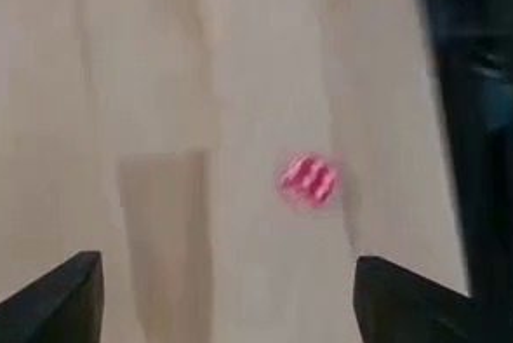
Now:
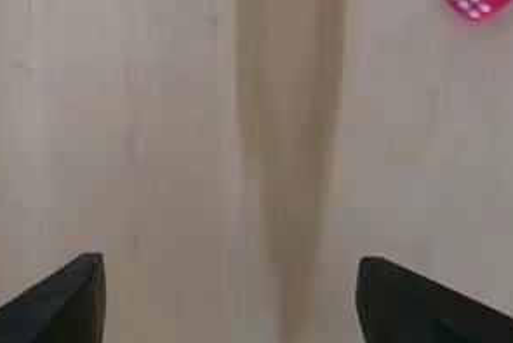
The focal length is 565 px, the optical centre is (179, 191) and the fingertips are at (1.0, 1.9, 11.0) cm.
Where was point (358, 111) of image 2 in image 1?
[229, 286]
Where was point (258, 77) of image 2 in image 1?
[149, 271]
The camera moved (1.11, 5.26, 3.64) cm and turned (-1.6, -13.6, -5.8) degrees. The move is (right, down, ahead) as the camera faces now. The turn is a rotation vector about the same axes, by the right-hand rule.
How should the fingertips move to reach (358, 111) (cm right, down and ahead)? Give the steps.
Match in image 1: (229, 286)
Lens distortion: small
With the camera's turn undone = (229, 286) rotated by (1.6, 13.6, 5.8) degrees = (359, 286)
Disparity in y = 286 - 111 = 175 px
Pixels from centre = 286 - 191 = 95 px
Depth = (focal length * move down - pixels from centre * move ahead) / disparity = (565 * 5.26 - 95 * 3.64) / 175 = (2971.9 - 345.8) / 175 = 2626.1 / 175 = 15.0 cm
Right of the camera = (x - centre x) * depth / focal length = (358 - 179) * 15.0 / 565 = 4.8 cm
Down from the camera = (y - centre y) * depth / focal length = (111 - 191) * 15.0 / 565 = -2.1 cm
Offset = (right, down, depth) - fingertips = (4.8, -2.1, 15.0) - (1.0, 1.9, 11.0) = (3.8, -4.0, 4.0) cm
Is that point where the fingertips would close? no
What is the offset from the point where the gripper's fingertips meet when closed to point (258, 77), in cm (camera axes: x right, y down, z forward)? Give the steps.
Match in image 1: (149, 271)
Lens distortion: small
With the camera's turn undone = (149, 271) rotated by (1.6, 13.6, 5.8) degrees = (277, 259)
Disparity in y = 259 - 77 = 182 px
Pixels from centre = 259 - 191 = 68 px
Depth = (focal length * move down - pixels from centre * move ahead) / disparity = (565 * 5.26 - 68 * 3.64) / 182 = (2971.9 - 247.52) / 182 = 2724.38 / 182 = 15.0 cm
Right of the camera = (x - centre x) * depth / focal length = (258 - 179) * 15.0 / 565 = 2.1 cm
Down from the camera = (y - centre y) * depth / focal length = (77 - 191) * 15.0 / 565 = -3.0 cm
Offset = (right, down, depth) - fingertips = (2.1, -3.0, 15.0) - (1.0, 1.9, 11.0) = (1.1, -4.9, 4.0) cm
Is that point where the fingertips would close? no
